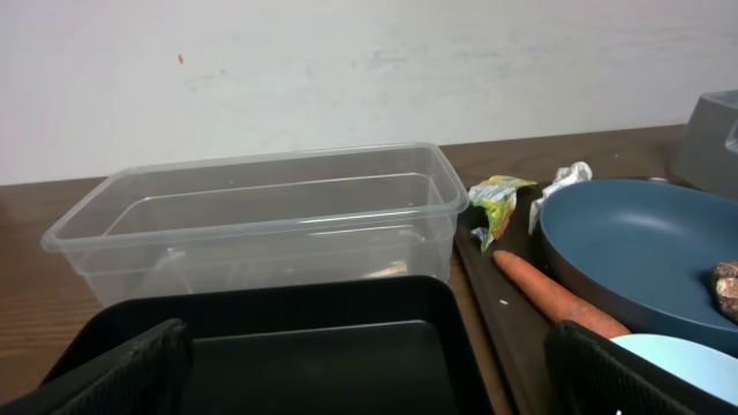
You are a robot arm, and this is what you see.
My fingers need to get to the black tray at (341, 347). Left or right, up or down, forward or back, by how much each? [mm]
left by 22 millimeters / down by 150 millimeters / forward by 140 millimeters
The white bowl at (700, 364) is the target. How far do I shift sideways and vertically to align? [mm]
right by 189 millimeters / down by 102 millimeters
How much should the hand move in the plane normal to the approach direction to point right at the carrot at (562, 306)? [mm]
right by 146 millimeters / down by 120 millimeters
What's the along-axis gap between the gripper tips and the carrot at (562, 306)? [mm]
152 millimeters
